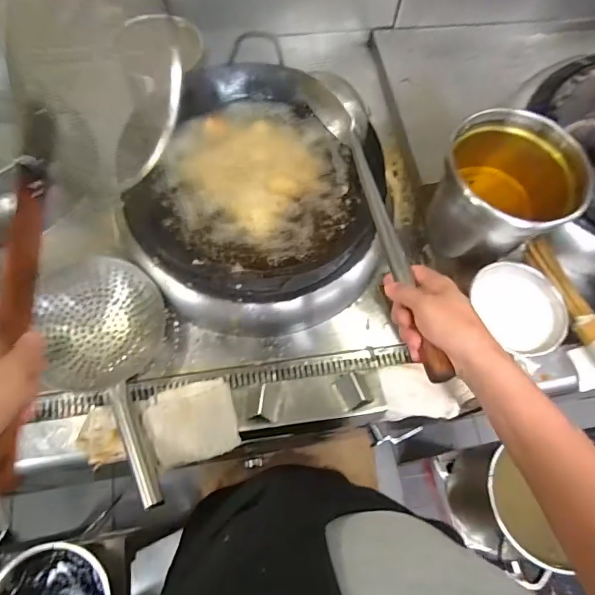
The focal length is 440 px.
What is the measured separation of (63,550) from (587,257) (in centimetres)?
104.6

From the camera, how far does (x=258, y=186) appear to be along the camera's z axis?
75.9 cm

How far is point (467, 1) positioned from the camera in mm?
1065

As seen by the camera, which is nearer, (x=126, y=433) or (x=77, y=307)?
(x=126, y=433)

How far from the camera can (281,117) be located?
825 millimetres

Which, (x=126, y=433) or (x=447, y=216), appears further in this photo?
(x=447, y=216)

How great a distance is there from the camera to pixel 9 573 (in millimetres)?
569

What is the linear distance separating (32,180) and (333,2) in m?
0.956

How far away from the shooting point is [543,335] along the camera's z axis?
752 millimetres

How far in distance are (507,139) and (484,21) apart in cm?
52.2

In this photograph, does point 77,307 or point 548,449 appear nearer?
point 548,449

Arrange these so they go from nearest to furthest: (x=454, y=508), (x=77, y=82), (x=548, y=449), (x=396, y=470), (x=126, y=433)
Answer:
(x=548, y=449) → (x=126, y=433) → (x=77, y=82) → (x=454, y=508) → (x=396, y=470)

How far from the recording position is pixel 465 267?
848mm

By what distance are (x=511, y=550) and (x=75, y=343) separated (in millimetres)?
885

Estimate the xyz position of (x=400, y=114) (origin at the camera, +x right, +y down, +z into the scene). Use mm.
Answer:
(229, -406, 982)

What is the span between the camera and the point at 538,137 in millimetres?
745

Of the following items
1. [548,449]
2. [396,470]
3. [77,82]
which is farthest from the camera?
[396,470]

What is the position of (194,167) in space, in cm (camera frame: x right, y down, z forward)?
(-17.8, -22.5, 76.9)

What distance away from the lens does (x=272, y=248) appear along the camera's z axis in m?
0.708

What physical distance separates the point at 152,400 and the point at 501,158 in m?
0.728

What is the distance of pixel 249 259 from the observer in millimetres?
699

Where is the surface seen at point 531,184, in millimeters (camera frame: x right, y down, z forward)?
(414, -200, 785)

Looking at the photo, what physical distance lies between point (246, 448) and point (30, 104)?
1.073 meters
